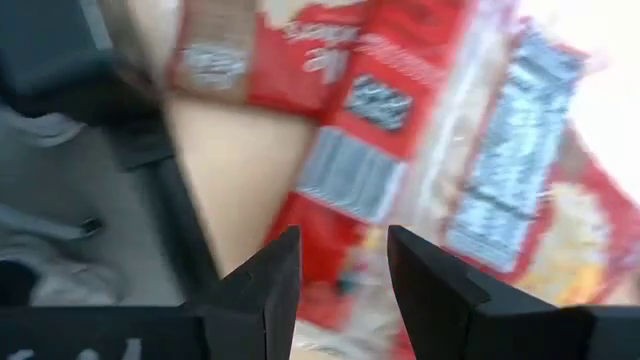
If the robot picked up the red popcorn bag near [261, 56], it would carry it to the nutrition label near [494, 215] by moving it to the right in the frame.
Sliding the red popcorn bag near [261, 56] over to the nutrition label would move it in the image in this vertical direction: down.
